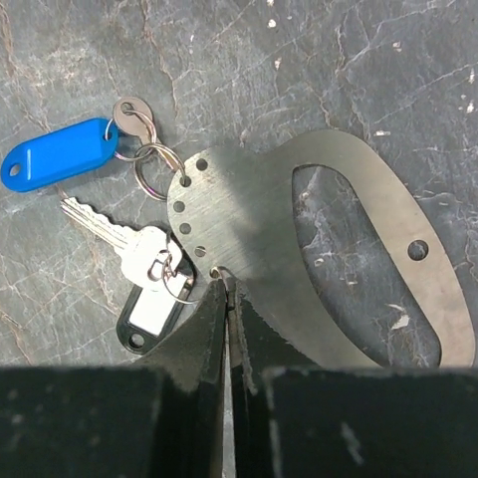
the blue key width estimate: 2 cm
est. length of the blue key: 5 cm
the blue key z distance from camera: 16 cm
